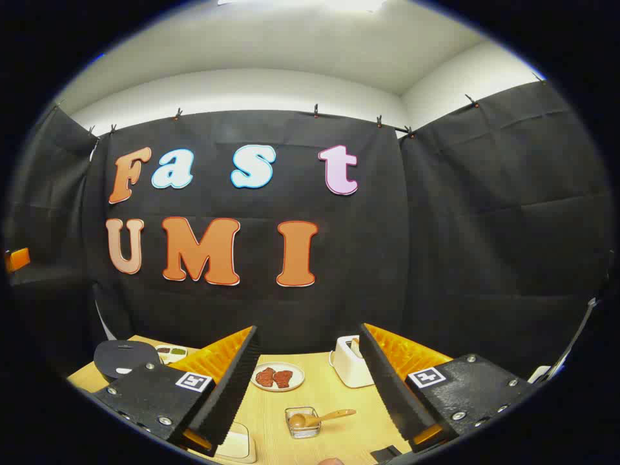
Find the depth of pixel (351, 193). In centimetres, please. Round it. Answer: about 89 cm
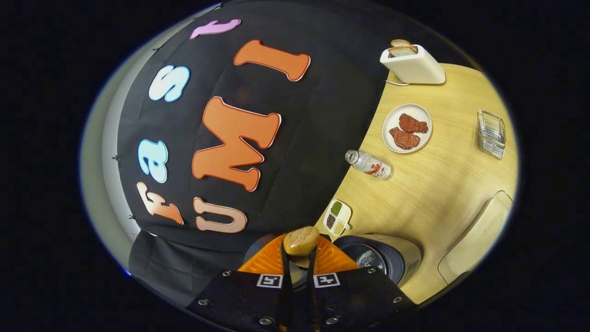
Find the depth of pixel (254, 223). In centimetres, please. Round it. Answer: about 72 cm
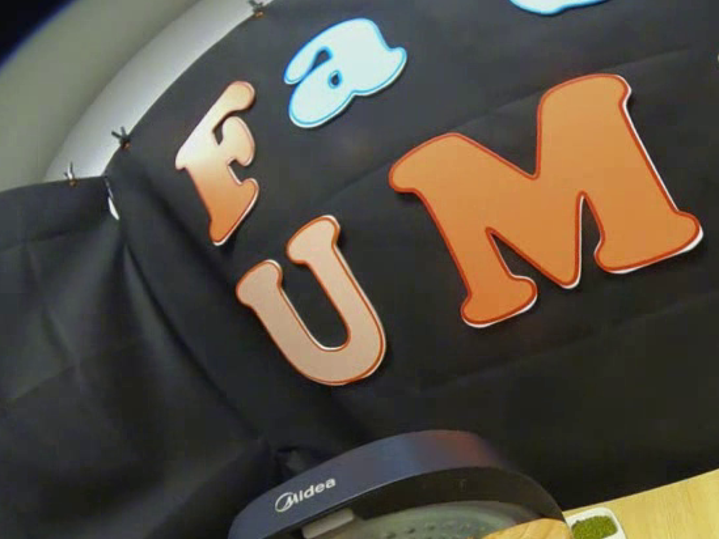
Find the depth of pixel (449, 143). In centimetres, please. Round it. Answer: about 55 cm
